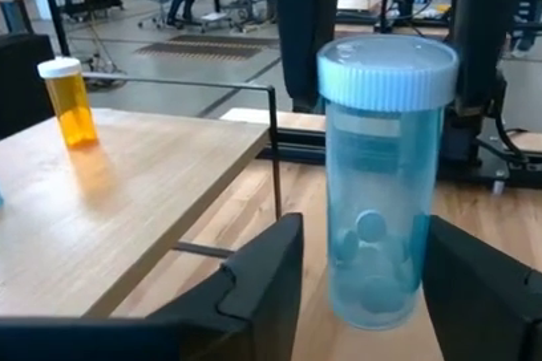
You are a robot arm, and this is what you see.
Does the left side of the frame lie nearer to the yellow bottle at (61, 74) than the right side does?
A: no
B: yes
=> B
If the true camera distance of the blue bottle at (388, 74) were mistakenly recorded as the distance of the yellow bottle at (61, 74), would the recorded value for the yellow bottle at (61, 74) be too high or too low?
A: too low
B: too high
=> A
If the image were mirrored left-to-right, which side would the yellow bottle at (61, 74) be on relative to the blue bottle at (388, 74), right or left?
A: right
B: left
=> A
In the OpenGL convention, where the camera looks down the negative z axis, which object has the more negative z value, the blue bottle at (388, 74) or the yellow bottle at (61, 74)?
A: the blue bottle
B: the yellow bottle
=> B
